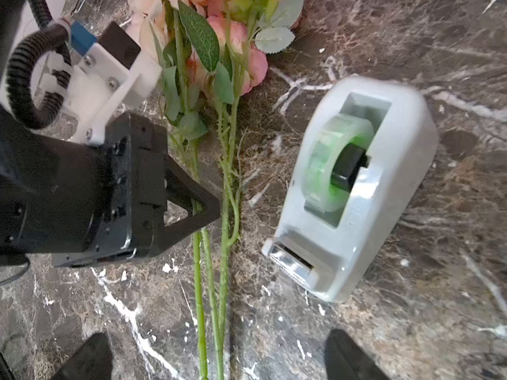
How far does the hand need to go straight ahead to be even with the bouquet at pixel [207, 63] in inches? Leave out the unit. Answer: 6.4
How much further along its pointing direction must the tool tip go to reach the level of the tape at pixel [347, 130] in inches? Leave out the unit. Answer: 3.2
Give the two-axis move, ignoring depth, that centers the gripper on the bouquet at pixel [207, 63]. (Unit: inches) Leave out the unit. Use signs: + is right and down. Answer: -0.3, -2.4
